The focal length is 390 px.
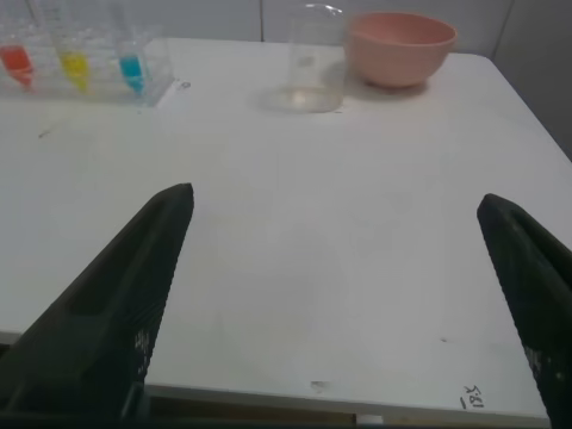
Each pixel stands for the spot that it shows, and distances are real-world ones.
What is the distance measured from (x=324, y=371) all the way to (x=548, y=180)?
311mm

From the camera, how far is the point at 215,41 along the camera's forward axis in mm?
670

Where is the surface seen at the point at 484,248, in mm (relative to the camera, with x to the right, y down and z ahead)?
(164, 28, 311)

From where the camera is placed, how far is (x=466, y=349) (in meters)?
0.24

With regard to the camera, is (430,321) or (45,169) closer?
(430,321)

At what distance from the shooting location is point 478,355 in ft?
0.79

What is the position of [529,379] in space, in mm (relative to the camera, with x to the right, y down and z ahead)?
(150, 102, 229)

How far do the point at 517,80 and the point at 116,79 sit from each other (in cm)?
65.9

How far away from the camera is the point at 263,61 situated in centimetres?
60.4

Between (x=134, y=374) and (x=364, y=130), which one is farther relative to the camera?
(x=364, y=130)

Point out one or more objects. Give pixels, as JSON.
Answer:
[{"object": "beaker", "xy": [314, 60]}]

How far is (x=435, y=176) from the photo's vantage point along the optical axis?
384mm

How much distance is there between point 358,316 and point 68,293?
0.700 feet

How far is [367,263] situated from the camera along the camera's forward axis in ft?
0.98

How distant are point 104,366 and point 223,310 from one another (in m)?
0.20

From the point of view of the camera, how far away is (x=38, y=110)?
0.48 m

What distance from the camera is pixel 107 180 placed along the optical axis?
1.240 feet

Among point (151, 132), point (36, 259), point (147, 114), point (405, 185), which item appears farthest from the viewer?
point (147, 114)
